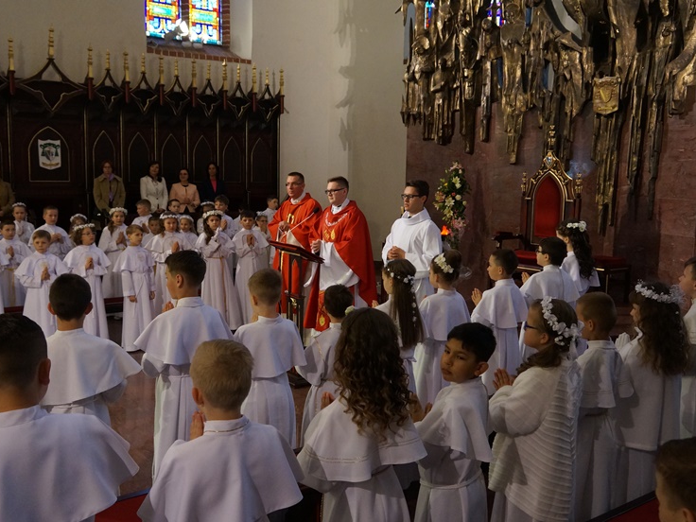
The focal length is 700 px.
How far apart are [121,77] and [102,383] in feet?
40.2

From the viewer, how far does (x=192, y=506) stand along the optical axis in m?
2.39

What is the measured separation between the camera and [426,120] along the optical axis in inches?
537

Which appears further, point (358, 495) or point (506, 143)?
point (506, 143)

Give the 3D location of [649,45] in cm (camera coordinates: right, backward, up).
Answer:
(421, -1005, 302)

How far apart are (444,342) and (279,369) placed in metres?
1.91

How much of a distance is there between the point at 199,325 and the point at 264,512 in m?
1.89

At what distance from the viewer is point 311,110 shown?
16.9 metres

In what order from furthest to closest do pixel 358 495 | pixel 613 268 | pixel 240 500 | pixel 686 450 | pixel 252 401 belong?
pixel 613 268 → pixel 252 401 → pixel 358 495 → pixel 240 500 → pixel 686 450

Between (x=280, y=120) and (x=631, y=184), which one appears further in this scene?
(x=280, y=120)

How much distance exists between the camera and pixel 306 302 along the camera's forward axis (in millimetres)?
7862

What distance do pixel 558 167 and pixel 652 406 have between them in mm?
7625

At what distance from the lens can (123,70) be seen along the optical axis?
14405mm

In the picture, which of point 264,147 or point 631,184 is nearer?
point 631,184

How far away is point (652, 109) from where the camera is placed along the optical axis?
1005 centimetres

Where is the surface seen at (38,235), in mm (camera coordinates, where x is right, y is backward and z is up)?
(-3475, -7707, 281)

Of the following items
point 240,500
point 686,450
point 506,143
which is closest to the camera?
point 686,450

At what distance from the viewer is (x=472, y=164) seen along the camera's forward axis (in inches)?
517

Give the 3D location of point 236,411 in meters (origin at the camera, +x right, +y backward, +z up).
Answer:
(-0.39, -2.47, -0.53)

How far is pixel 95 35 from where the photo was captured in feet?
46.1

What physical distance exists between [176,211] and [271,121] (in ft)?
14.1

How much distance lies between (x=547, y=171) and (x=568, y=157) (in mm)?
390

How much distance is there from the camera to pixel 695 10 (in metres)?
9.49
